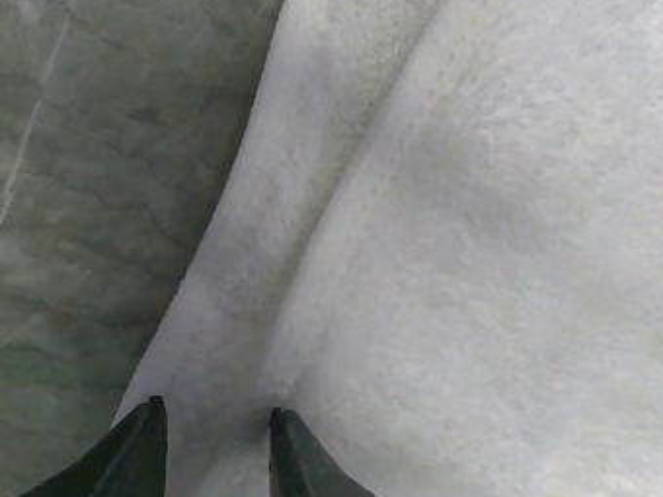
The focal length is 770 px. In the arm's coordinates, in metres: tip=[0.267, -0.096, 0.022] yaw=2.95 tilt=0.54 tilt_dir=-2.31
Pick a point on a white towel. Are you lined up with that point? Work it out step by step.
White towel: at (537, 242)
Spot straight below the gripper: (202, 397)
Gap right in the picture ≈ 0.068 m
Gap up in the picture ≈ 0.031 m
Picture right, in the arm's axes = (cos(yaw), sin(yaw)) = (cos(2.95), sin(2.95)) = (-0.982, 0.190)
Picture up, in the arm's axes = (-sin(yaw), cos(yaw)) = (-0.190, -0.982)
Move = gap right × picture right + gap up × picture up = 0.068 × (-0.982, 0.190) + 0.031 × (-0.190, -0.982) = (-0.073, -0.018) m
Target = tip + move = (0.267, -0.096) + (-0.073, -0.018) = (0.194, -0.114) m
Distance to move = √((-0.073)² + (-0.018)²) = 0.075 m
Lined up (within 0.02 m)? 0.075 ≥ 0.02, so no
